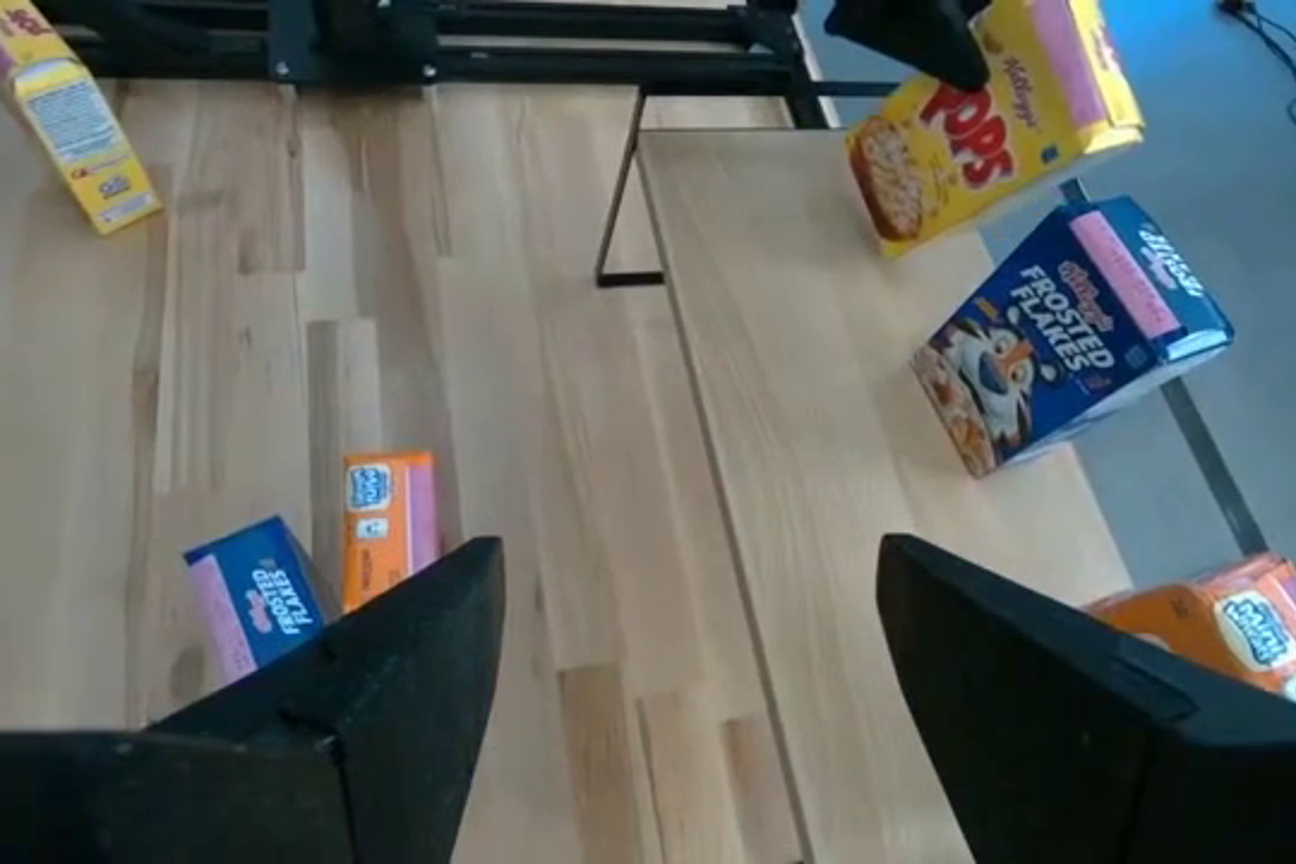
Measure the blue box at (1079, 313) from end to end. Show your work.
Real span ≈ 12.6 cm
Edge pixels: (931, 399), (1179, 257)
Span in the image = √((1179 - 931)² + (399 - 257)²) = 286 px
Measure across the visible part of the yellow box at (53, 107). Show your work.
Real span ≈ 4.4 cm
Edge pixels: (28, 126), (92, 78)
Span in the image = √((92 - 28)² + (126 - 78)²) = 80 px
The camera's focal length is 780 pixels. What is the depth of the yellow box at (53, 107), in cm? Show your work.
Distance = focal length · real span / span in the image = 780 · 4.4 / 80 = 42.9 cm
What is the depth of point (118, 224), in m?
0.52
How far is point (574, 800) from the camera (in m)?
0.43
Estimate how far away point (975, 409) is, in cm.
37.3
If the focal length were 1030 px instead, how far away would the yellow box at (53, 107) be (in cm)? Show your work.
Distance = focal length · real span / span in the image = 1030 · 4.4 / 80 = 56.6 cm
